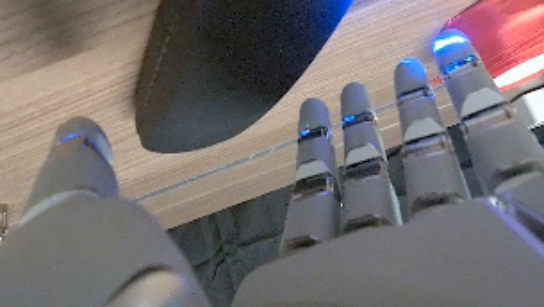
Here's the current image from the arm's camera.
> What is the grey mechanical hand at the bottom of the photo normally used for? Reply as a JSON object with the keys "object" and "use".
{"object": "robot hand", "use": "grasping and handling objects"}
> In terms of depth, which comes first from the camera: the surface at column 348, row 70 or the spot seen at column 243, row 13?
spot seen at column 243, row 13
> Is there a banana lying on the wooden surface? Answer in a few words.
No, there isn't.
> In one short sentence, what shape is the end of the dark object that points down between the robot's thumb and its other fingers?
It tapers to a blunt, rounded end.
